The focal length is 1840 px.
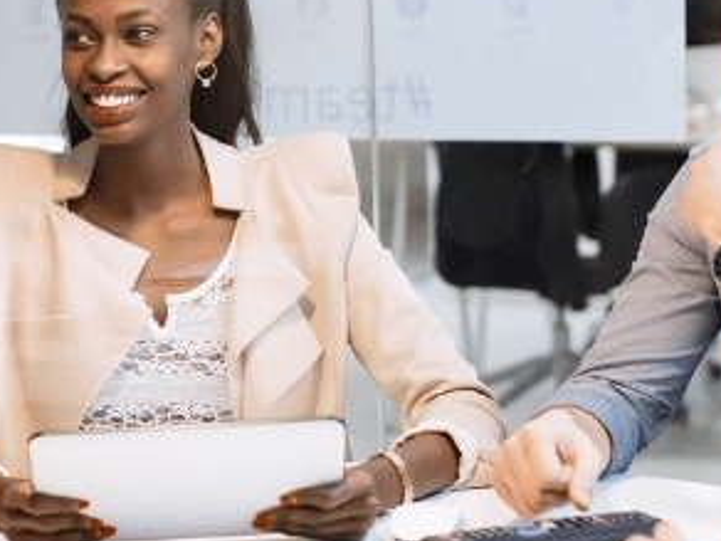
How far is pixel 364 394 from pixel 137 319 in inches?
12.0

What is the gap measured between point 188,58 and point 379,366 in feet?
1.48

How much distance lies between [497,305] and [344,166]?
136cm

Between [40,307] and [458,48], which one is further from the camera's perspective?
[458,48]

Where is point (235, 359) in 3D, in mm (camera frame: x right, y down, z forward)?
(-149, 106, 2198)

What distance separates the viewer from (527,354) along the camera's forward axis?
12.1 ft

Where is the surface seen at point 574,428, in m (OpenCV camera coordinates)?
(0.22, 0.17, 1.98)

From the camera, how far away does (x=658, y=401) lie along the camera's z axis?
2.26m

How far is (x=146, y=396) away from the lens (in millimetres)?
2179

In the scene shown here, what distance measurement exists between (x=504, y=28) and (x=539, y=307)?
26.8 inches

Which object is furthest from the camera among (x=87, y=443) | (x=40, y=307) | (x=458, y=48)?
(x=458, y=48)

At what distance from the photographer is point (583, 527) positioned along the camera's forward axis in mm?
1741

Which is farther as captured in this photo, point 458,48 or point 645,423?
point 458,48

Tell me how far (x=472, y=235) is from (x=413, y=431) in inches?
58.6

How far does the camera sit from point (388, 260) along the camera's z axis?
237cm

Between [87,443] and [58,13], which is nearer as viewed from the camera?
[87,443]

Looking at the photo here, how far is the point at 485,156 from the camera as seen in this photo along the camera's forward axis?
132 inches

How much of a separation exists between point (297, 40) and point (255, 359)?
0.77 metres

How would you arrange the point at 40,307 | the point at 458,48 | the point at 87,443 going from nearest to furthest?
the point at 87,443 < the point at 40,307 < the point at 458,48

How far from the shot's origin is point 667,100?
10.8 ft

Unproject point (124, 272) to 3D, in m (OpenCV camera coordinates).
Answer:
(-0.29, 0.00, 2.22)

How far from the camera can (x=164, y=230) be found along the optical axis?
88.2 inches

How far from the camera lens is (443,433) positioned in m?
2.04
